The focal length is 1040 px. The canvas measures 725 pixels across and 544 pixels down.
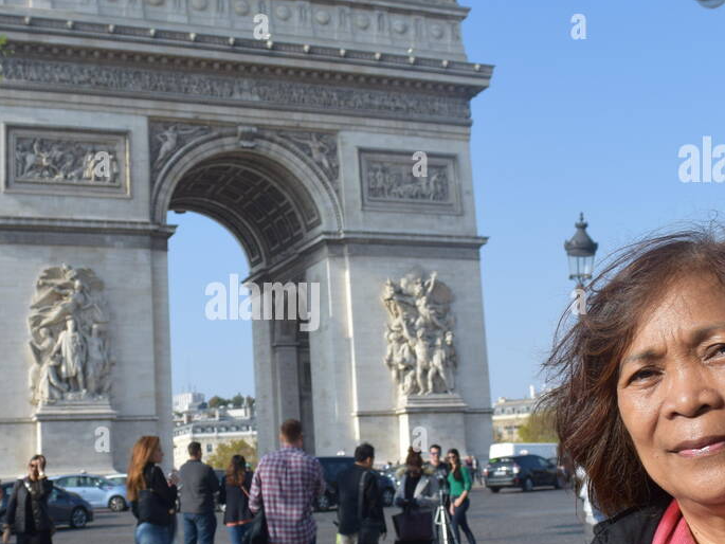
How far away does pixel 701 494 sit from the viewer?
1.68 meters

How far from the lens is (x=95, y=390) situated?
1089 inches

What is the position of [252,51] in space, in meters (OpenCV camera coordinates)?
(-3.34, -6.62, 31.66)

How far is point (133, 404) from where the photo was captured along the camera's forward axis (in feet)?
93.2

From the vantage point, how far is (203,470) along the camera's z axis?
39.0 ft

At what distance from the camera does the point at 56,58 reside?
29340 mm

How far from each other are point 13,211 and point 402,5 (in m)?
14.6

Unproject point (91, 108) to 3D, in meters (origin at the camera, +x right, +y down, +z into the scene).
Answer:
(-7.78, -4.70, 29.67)

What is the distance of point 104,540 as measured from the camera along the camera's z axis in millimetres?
19140

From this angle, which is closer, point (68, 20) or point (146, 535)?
point (146, 535)

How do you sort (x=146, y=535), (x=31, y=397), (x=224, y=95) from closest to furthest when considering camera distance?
(x=146, y=535), (x=31, y=397), (x=224, y=95)

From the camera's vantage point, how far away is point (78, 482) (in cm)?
2614

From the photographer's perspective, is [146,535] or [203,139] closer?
[146,535]

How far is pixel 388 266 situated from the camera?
107ft

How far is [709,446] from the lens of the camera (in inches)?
67.0

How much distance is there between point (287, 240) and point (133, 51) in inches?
343

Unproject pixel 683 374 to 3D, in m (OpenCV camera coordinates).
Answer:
(0.53, 0.17, 1.78)

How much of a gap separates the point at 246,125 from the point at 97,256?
6389mm

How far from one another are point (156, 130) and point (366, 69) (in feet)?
22.7

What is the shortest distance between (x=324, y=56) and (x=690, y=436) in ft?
104

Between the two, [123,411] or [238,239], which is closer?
[123,411]

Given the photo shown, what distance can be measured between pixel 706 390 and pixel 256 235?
3648 cm

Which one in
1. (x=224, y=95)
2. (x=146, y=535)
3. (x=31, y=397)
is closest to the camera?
(x=146, y=535)
